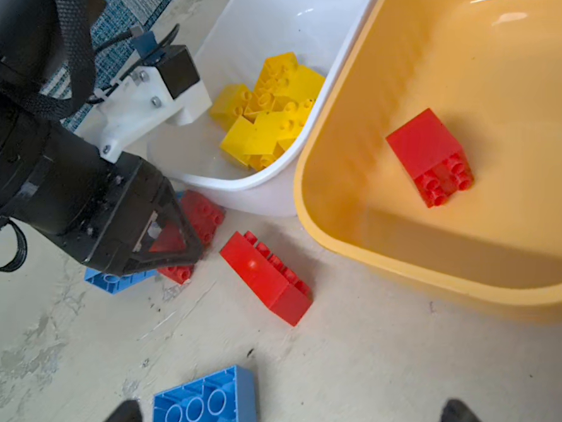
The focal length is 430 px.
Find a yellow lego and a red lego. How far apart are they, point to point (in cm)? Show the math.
Yellow lego: pixel (229, 107), depth ≈ 37.9 cm
Red lego: pixel (431, 154), depth ≈ 24.4 cm
Offset in the image plane ≈ 14.4 cm
Depth offset = 37.9 - 24.4 = 13.5 cm
Distance = √(offset in the image plane² + depth offset²) = √(14.4² + 13.5²) = 19.7 cm
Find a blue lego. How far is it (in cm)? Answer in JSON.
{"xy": [204, 415], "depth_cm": 25.1}
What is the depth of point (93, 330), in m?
0.37
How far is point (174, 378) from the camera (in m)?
0.30
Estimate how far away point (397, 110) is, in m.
0.30
